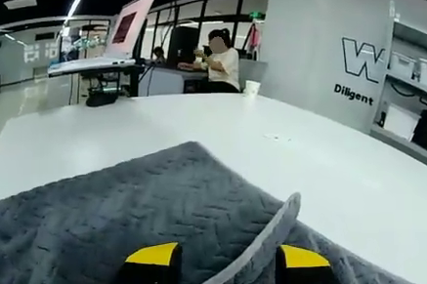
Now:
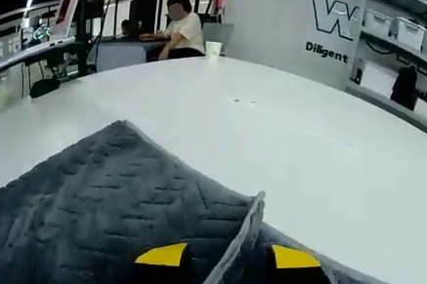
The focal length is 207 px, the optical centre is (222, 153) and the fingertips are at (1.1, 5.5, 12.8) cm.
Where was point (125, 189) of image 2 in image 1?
[204, 190]
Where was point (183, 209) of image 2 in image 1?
[250, 205]
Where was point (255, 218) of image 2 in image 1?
[286, 217]
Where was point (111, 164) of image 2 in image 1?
[189, 172]
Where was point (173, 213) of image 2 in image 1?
[243, 207]
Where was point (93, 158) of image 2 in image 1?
[173, 166]
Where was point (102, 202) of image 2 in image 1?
[188, 196]
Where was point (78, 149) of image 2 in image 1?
[159, 157]
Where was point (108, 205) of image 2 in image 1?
[193, 199]
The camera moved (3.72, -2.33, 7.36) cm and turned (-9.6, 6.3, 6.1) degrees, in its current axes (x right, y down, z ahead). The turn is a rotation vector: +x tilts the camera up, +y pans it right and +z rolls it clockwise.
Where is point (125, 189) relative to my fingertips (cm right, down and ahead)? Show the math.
Same point in image 1: (204, 190)
Lens distortion: too large to triangulate
Depth by eye ≈ 15.3 cm
Right of the camera ≈ -7.9 cm
Down from the camera ≈ 3.0 cm
Offset = (right, down, depth) - fingertips = (-7.9, 3.0, 15.3) - (1.1, 5.5, 12.8) = (-9.0, -2.5, 2.5) cm
Between the fingers? no
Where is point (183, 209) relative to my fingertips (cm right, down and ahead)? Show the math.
Same point in image 1: (250, 205)
Lens distortion: small
With the camera's turn undone = (250, 205) rotated by (9.6, -6.3, -6.1) degrees = (230, 167)
Parallax in x = 230 - 183 = 47 px
Pixels from centre = 230 - 222 = 8 px
Depth = (focal length · move right - pixels from centre · move ahead) / parallax = (207 · 3.72 - 8 · 7.36) / 47 = (770.04 - 58.88) / 47 = 711.16 / 47 = 15.1 cm
Right of the camera ≈ -3.0 cm
Down from the camera ≈ 4.2 cm
Offset = (right, down, depth) - fingertips = (-3.0, 4.2, 15.1) - (1.1, 5.5, 12.8) = (-4.1, -1.3, 2.3) cm
Between the fingers? no
